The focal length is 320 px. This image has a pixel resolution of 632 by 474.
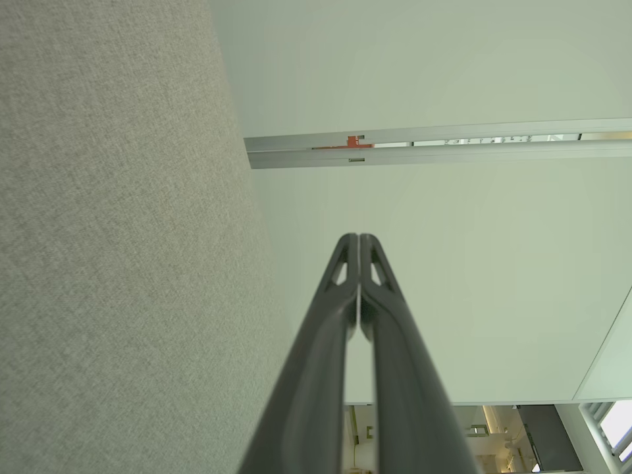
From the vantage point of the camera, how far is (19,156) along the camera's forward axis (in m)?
0.143

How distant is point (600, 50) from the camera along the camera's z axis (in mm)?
503

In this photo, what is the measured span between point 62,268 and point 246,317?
219mm

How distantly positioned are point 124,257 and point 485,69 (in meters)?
0.646

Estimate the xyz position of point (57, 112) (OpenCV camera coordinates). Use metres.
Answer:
(-0.123, -0.060, 0.159)

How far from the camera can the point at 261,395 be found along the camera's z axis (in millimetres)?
395

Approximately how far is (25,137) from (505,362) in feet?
4.057

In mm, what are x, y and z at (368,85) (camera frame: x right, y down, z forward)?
(102, -296, 608)

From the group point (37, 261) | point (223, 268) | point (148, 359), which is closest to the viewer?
point (37, 261)

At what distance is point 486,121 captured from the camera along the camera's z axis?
23.91 inches

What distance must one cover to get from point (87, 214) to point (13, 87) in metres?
0.064

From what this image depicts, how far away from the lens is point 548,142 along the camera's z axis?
0.617 m

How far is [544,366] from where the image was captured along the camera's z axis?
100.7 centimetres

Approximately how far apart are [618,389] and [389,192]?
117.6 centimetres

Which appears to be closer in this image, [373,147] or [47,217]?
[47,217]

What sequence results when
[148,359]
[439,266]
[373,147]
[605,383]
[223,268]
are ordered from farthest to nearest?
[605,383] → [439,266] → [373,147] → [223,268] → [148,359]

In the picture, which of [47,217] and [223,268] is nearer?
[47,217]

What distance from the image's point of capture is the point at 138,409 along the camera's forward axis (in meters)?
0.208

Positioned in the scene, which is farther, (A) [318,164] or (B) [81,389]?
(A) [318,164]

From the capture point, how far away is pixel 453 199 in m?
0.715

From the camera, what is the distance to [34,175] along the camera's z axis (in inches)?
5.85

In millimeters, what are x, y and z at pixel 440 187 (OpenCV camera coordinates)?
(283, -114, 703)

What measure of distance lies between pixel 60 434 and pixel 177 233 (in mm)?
132
